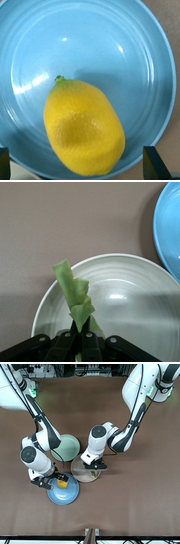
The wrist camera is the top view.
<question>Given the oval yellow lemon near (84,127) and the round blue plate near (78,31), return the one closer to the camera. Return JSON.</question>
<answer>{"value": "oval yellow lemon"}</answer>
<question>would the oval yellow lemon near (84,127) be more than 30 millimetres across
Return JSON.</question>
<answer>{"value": true}</answer>
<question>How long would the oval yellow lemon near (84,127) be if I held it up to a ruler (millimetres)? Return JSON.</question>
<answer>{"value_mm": 92}</answer>
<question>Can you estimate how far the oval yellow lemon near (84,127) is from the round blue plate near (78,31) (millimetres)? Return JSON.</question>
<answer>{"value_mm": 98}</answer>
